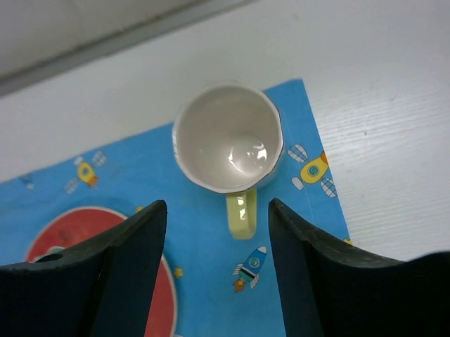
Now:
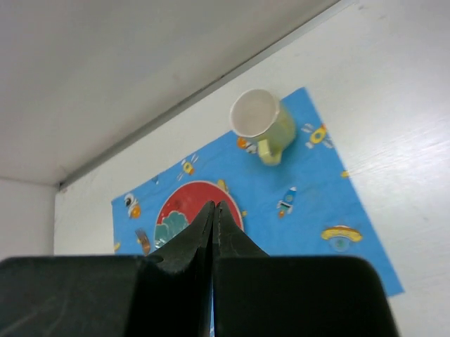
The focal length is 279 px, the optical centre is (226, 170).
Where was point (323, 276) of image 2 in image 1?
on the gripper
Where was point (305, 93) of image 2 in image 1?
[301, 91]
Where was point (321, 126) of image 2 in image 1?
[320, 156]
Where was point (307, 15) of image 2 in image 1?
out of view
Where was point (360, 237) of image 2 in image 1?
out of view
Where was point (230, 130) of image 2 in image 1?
[166, 124]
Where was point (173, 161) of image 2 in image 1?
[60, 153]
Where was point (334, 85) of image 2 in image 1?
[350, 90]
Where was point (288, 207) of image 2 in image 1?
[252, 277]
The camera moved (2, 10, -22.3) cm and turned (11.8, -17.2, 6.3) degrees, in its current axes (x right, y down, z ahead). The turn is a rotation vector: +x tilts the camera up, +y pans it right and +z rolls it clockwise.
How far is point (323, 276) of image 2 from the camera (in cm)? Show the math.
Match in image 1: it moves with the camera, so can't triangulate
Depth ≈ 3.2 cm
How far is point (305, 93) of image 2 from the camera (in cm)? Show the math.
Match in image 1: (301, 91)
Lens distortion: small
Corrected for the turn = (301, 91) rotated by (-11.8, 17.2, -6.3) degrees = (389, 131)
Shift in x = 389 − 305 = 84 px
Pixels from centre = 389 − 226 = 163 px
Depth = (focal length × move right − pixels from centre × move ahead) / shift = (279 × 2 − 163 × (-22.3)) / 84 = (558 − (-3634.9)) / 84 = 4192.9 / 84 = 49.9 cm
